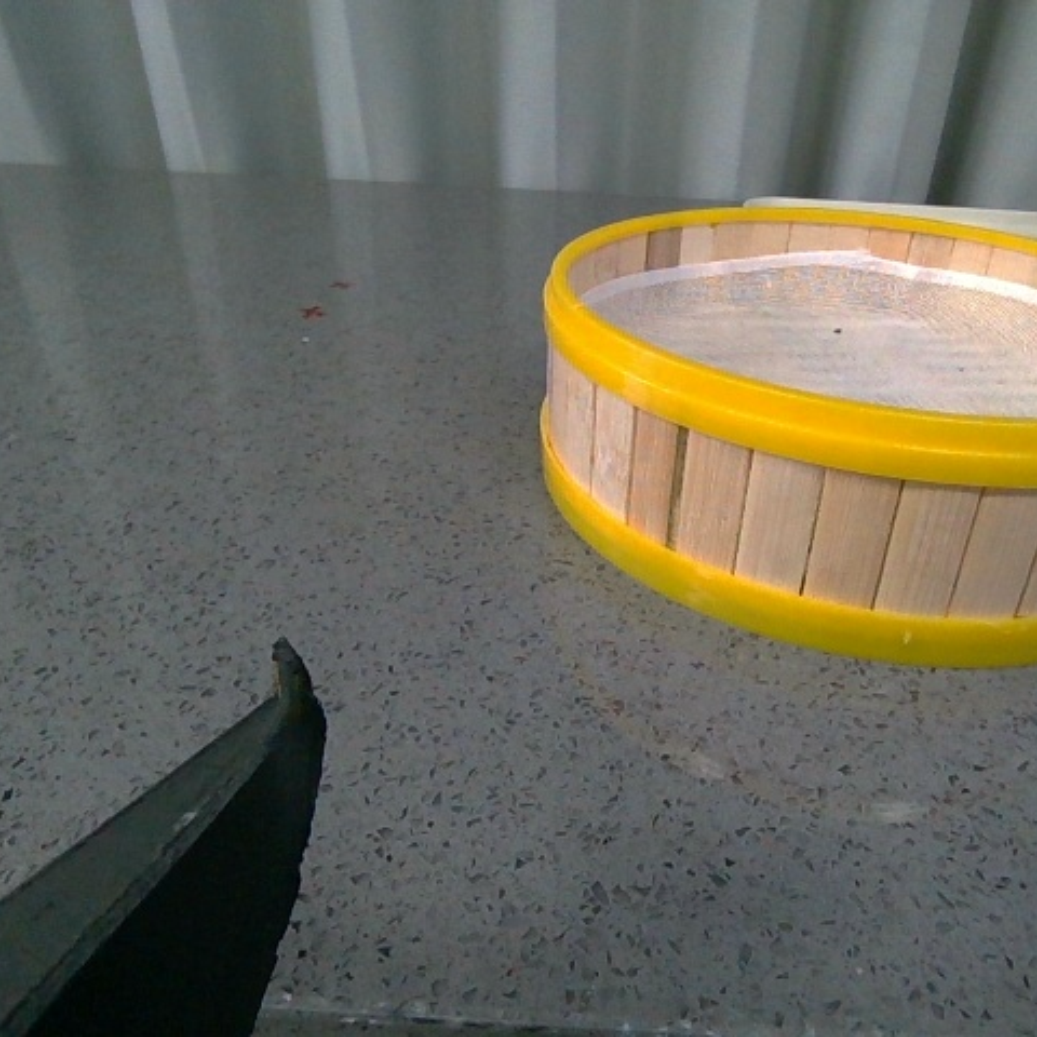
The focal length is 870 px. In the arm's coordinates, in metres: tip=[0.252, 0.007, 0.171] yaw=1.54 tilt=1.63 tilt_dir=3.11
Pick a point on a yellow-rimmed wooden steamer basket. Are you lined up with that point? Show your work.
Yellow-rimmed wooden steamer basket: pixel (904, 534)
Spot straight below the gripper: below the image
Error right in the image ≈ 0.062 m
Error up in the image ≈ 0.096 m
Image right, in the arm's axes = (cos(yaw), sin(yaw)) = (cos(1.54), sin(1.54)) = (0.031, 1.000)
Image up, in the arm's axes = (-sin(yaw), cos(yaw)) = (-1.000, 0.031)
Move = error right · image right + error up · image up = 0.062 · (0.031, 1.000) + 0.096 · (-1.000, 0.031) = (-0.094, 0.065) m
Target = tip + move = (0.252, 0.007) + (-0.094, 0.065) = (0.158, 0.072) m
Length of the move = √((-0.094)² + 0.065²) = 0.114 m
Lined up (within 0.02 m)? 0.114 ≥ 0.02, so no
